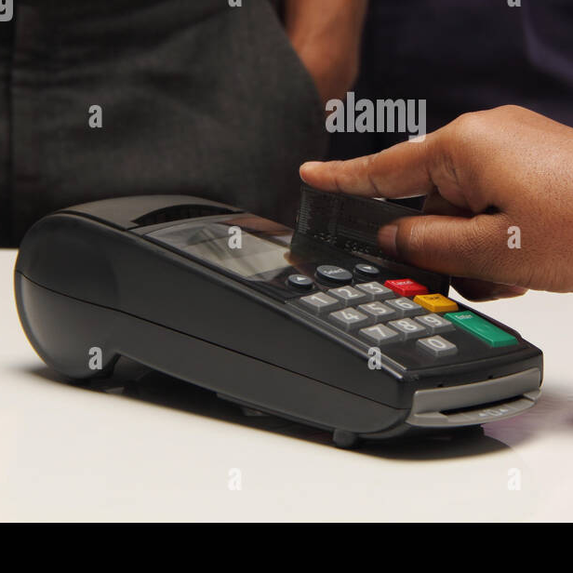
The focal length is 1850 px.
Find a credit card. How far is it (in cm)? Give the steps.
Pixel: (359, 230)
Edges: (301, 197), (448, 280)
Span in the image = √((448 - 301)² + (280 - 197)²) = 169 px
Real span ≈ 6.2 cm
Distance = focal length × real span / span in the image = 1850 × 6.2 / 169 = 67.9 cm
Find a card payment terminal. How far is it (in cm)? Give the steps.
Pixel: (265, 319)
Edges: (18, 258), (537, 384)
Span in the image = √((537 - 18)² + (384 - 258)²) = 534 px
Real span ≈ 18.2 cm
Distance = focal length × real span / span in the image = 1850 × 18.2 / 534 = 63.1 cm
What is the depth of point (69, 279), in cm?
65.5
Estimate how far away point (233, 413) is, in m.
0.63
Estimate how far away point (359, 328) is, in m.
0.61
